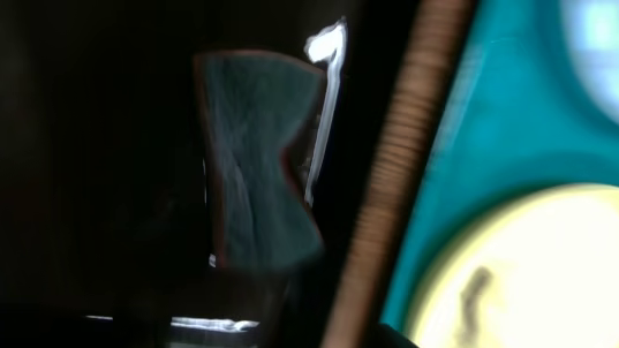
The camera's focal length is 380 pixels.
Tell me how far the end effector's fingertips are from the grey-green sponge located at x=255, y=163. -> 3.7 in
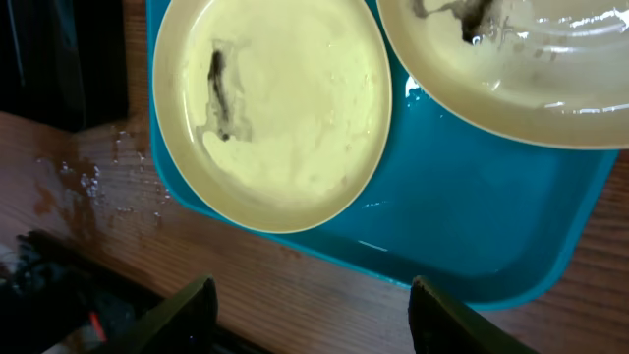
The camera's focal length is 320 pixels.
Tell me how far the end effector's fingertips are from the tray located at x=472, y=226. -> 5.4 in
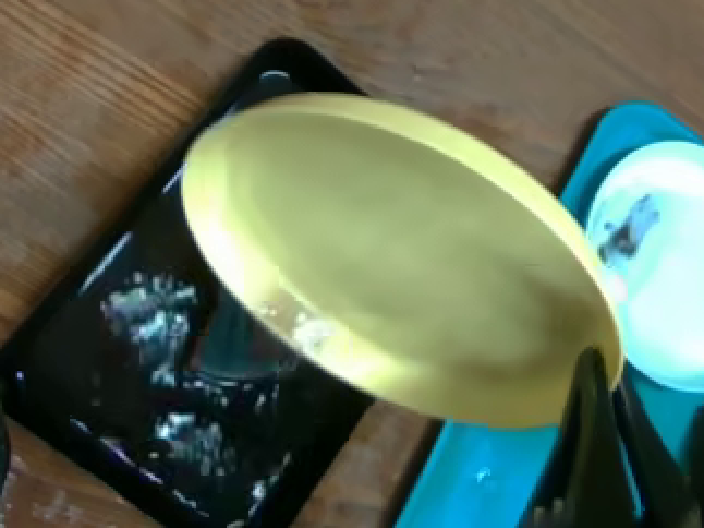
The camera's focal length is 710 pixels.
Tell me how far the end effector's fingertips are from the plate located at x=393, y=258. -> 7.7 in
